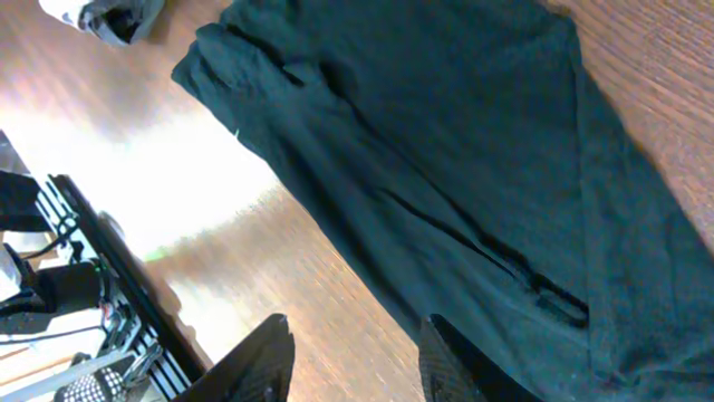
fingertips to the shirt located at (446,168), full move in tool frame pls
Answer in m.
Shift 0.075m right, 0.028m down and 0.210m forward.

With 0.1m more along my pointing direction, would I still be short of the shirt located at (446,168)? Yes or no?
yes

